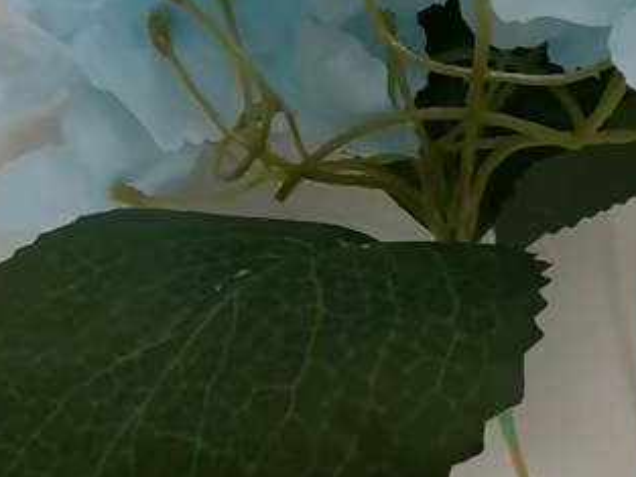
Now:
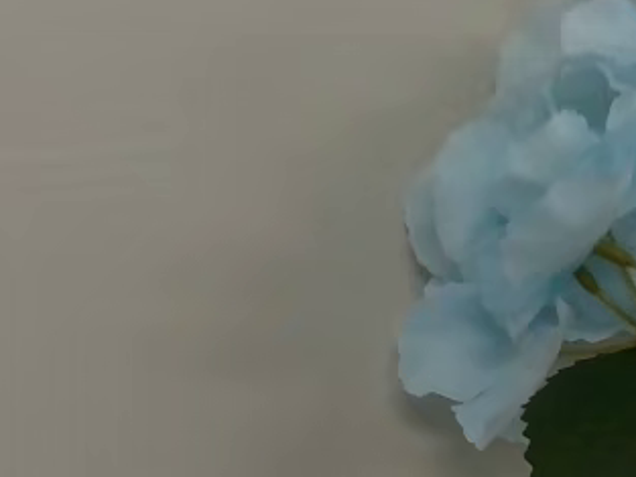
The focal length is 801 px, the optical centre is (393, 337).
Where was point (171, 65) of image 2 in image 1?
out of view
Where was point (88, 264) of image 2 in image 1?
out of view
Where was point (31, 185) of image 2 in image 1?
out of view
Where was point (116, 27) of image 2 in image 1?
out of view
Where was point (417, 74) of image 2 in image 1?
out of view
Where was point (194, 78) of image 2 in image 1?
out of view
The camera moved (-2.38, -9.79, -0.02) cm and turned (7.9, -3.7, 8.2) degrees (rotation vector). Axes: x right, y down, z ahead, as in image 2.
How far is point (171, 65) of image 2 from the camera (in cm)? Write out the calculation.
Match in image 1: out of view, so can't triangulate
Estimated depth: about 20.1 cm
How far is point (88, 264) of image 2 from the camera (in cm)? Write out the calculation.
Match in image 1: out of view, so can't triangulate
Estimated depth: about 19.0 cm
